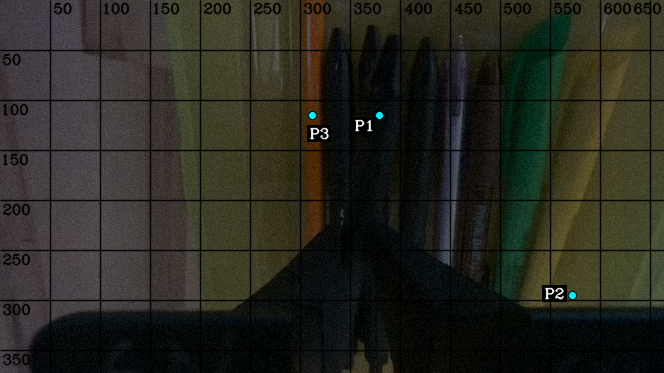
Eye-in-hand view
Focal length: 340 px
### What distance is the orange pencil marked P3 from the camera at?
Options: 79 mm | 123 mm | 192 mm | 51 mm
123 mm

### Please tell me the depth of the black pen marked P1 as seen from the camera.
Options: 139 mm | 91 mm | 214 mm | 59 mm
91 mm

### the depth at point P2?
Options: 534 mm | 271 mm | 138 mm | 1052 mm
138 mm

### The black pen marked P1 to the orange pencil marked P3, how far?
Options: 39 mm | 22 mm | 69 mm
39 mm

